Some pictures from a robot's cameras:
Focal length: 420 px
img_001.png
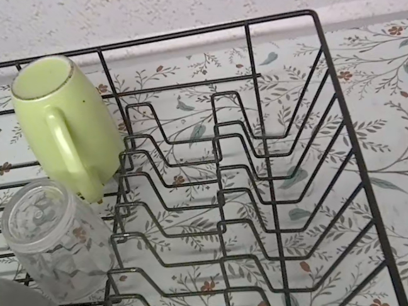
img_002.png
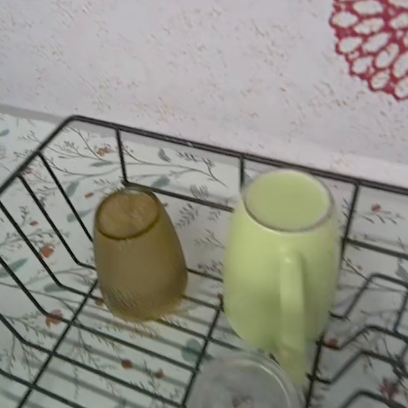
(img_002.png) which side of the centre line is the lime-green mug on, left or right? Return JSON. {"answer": "right"}
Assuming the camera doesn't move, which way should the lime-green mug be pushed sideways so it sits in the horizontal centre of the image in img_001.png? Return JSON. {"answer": "right"}
